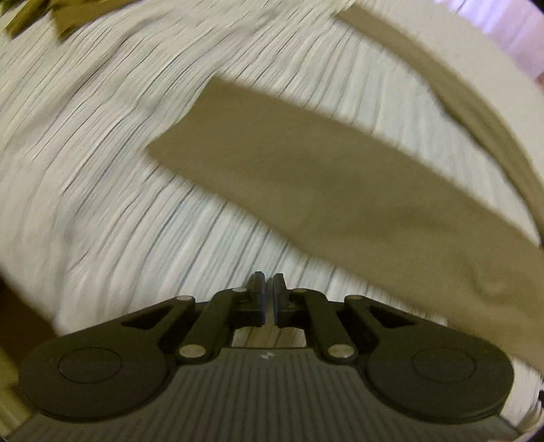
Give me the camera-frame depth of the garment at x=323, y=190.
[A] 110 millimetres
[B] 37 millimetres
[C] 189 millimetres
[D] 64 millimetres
C
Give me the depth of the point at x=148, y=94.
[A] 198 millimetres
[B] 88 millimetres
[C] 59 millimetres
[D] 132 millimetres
A
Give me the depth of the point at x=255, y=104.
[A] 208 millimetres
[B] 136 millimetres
A
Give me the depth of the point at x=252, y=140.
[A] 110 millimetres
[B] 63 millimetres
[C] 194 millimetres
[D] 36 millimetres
C
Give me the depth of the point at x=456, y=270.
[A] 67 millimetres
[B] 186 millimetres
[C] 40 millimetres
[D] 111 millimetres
B
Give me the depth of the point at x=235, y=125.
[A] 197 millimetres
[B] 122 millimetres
A
